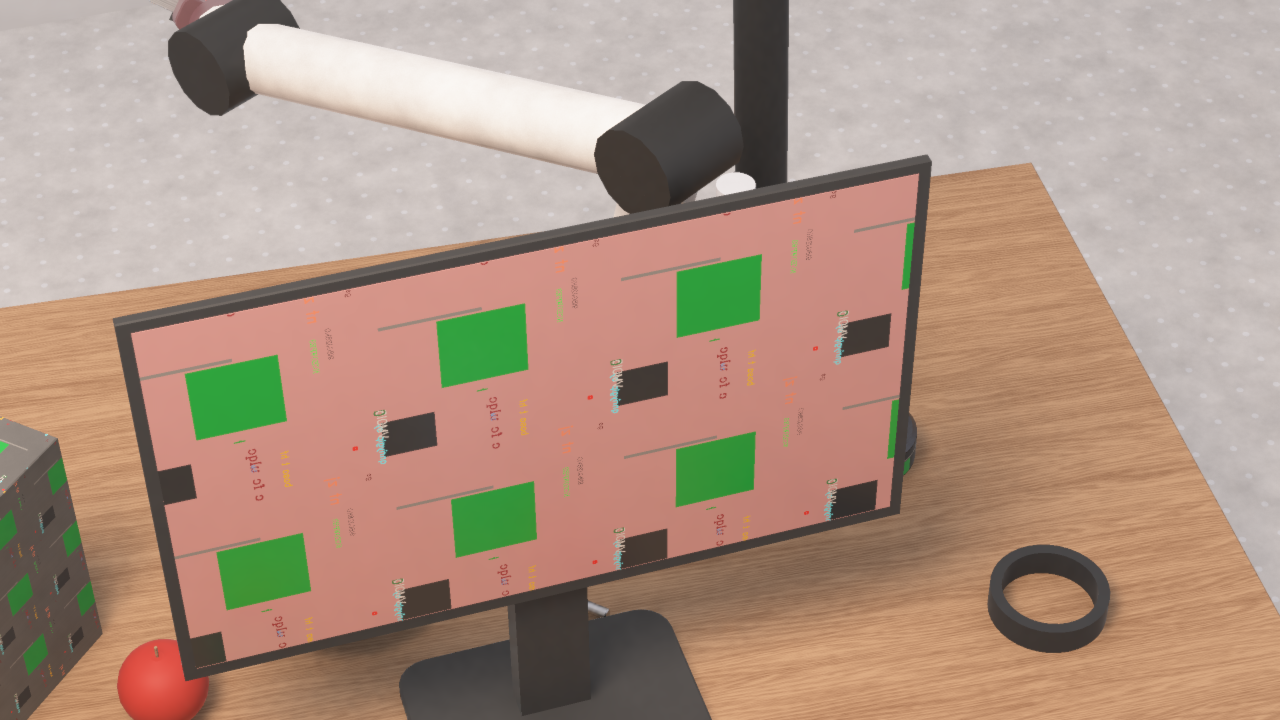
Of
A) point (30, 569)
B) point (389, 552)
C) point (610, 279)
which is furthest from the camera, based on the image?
point (30, 569)

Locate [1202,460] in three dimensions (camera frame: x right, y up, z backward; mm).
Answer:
(745, -133, -3255)

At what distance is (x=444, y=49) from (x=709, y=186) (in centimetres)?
55.4

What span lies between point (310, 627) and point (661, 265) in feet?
1.211

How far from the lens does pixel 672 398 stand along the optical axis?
66.20 inches

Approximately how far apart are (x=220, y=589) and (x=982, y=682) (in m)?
0.605

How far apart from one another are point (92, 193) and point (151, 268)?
21.0 cm

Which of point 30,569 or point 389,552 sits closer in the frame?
point 389,552

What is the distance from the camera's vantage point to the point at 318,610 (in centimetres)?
171.1

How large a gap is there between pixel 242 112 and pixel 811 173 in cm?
89.6

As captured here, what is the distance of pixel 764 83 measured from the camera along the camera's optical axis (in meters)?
2.031

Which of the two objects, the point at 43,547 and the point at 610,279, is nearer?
the point at 610,279

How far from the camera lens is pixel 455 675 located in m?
1.899

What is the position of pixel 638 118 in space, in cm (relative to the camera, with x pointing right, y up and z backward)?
(-0.1, 18.7, -190.5)

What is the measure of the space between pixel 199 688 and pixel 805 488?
18.99 inches

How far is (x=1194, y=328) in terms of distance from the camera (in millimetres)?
3451

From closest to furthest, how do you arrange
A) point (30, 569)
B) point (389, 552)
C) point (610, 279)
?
point (610, 279)
point (389, 552)
point (30, 569)

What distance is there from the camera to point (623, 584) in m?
1.982

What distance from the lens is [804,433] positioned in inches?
68.68

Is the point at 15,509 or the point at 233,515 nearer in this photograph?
the point at 233,515

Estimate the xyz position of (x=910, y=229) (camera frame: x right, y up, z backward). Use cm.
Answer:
(18.1, 8.7, -164.6)

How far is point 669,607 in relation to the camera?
1.963m

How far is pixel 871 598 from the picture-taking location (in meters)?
1.969
